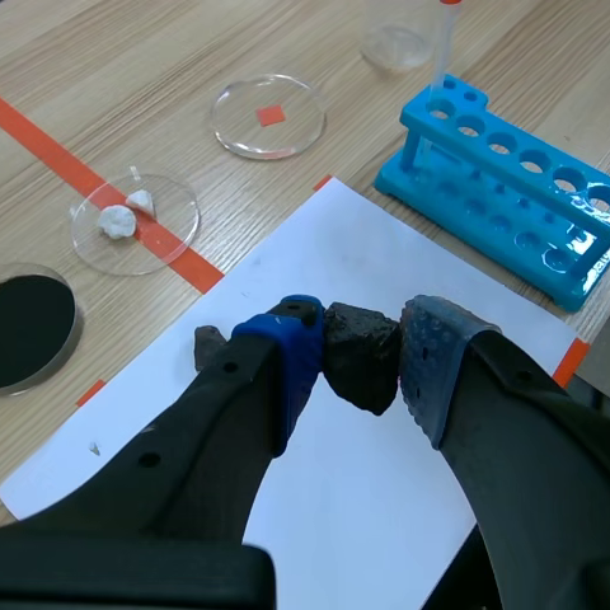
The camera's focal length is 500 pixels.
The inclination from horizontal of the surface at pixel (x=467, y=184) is 2°.
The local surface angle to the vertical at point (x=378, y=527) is 89°.
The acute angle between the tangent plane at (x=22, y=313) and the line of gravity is 87°.
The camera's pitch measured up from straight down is 28°.
